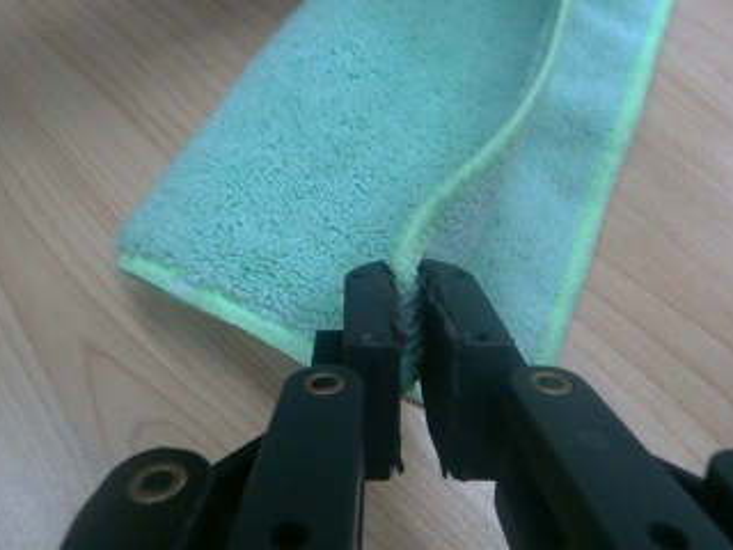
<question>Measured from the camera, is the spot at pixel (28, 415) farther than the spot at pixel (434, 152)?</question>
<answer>no</answer>
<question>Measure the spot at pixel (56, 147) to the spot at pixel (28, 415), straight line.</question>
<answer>approx. 97 mm</answer>
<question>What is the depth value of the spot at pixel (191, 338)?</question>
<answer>approx. 146 mm</answer>
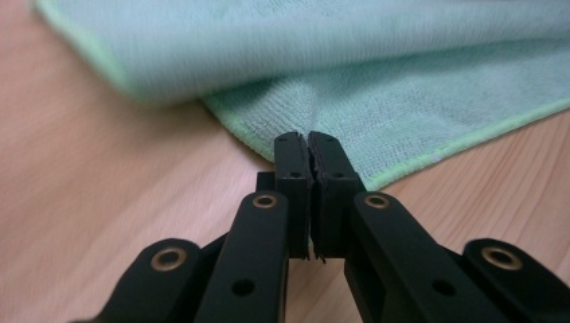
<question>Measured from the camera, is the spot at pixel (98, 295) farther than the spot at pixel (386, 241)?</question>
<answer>yes</answer>
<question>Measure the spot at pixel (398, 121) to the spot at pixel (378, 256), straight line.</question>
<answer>approx. 85 mm</answer>
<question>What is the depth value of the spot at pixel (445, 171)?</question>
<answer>approx. 133 mm</answer>
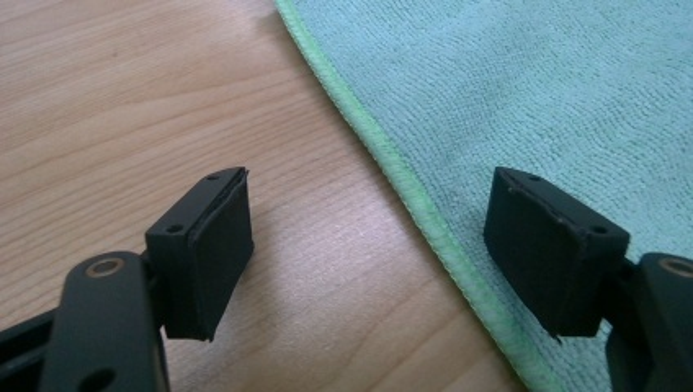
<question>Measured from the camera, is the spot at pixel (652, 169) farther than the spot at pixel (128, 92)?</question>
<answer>no</answer>
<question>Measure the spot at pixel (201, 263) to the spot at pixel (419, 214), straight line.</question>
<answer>approx. 63 mm</answer>
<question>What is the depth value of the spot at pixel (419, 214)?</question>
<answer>approx. 105 mm</answer>
